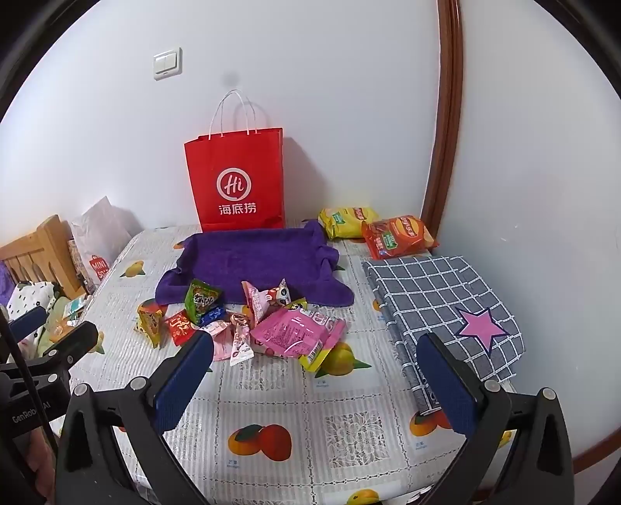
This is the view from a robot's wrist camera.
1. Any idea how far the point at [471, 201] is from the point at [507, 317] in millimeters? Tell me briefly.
Roughly 343 millimetres.
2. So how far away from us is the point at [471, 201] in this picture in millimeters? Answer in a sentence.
The depth is 547 millimetres.
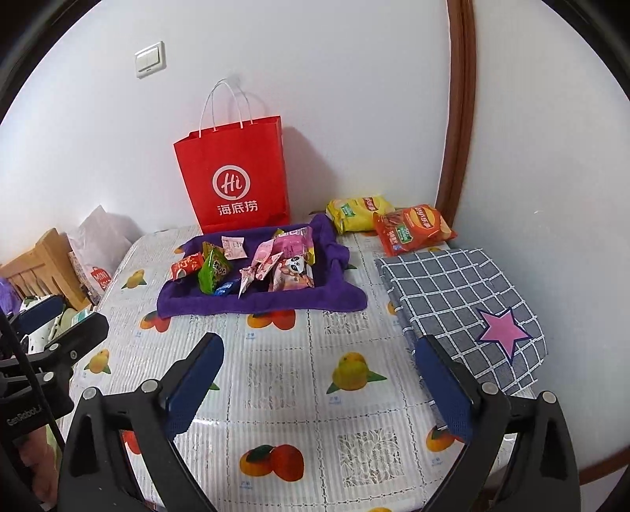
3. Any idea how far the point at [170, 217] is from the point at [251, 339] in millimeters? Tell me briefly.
Roughly 504 millimetres.
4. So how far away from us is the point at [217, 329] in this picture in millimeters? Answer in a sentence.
The depth is 383 millimetres.
